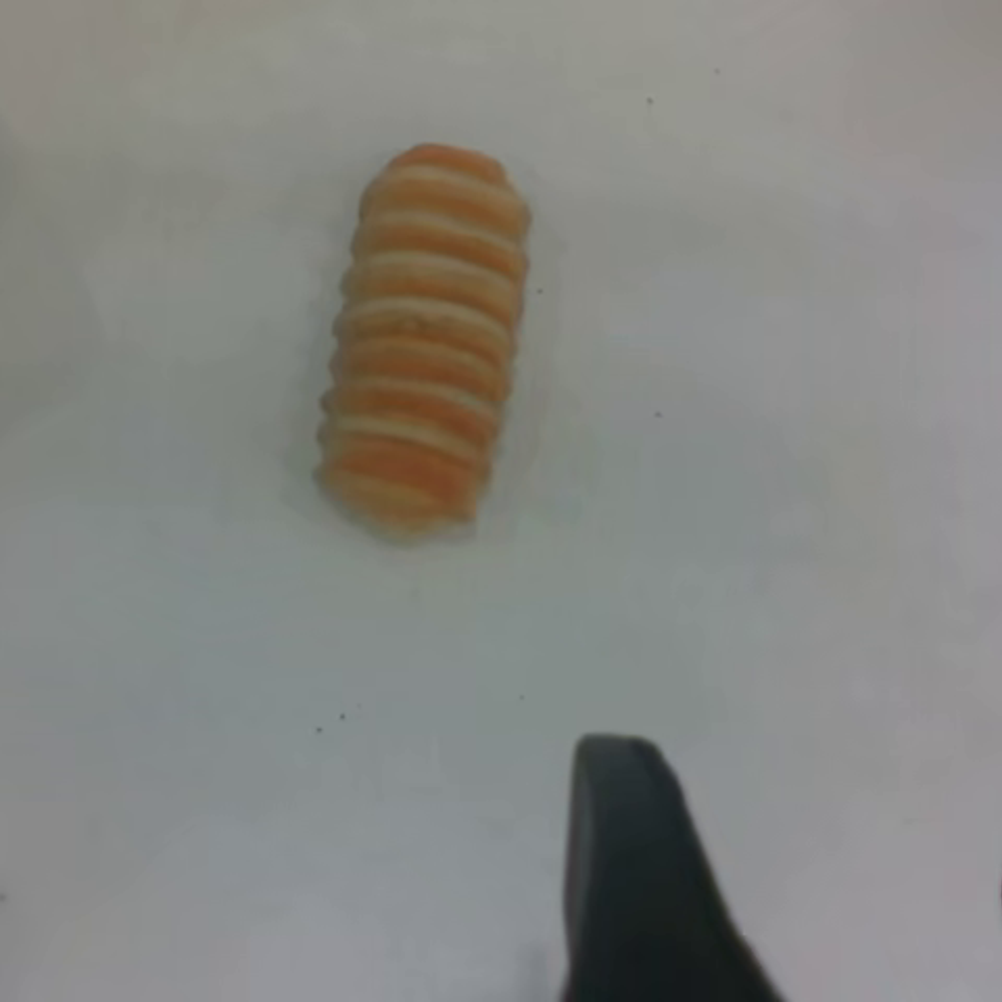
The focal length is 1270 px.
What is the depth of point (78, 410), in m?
0.464
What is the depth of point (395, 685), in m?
0.421
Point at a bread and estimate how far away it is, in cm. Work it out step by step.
Pixel: (420, 335)
Edge pixels: (395, 536), (456, 148)
Apparent span = sqrt((456 - 395)**2 + (536 - 148)**2) = 393 px
Real span ~ 14.3 cm
Distance = focal length * real span / apparent span = 1270 * 14.3 / 393 = 46.2 cm
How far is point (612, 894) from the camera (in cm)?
11.1
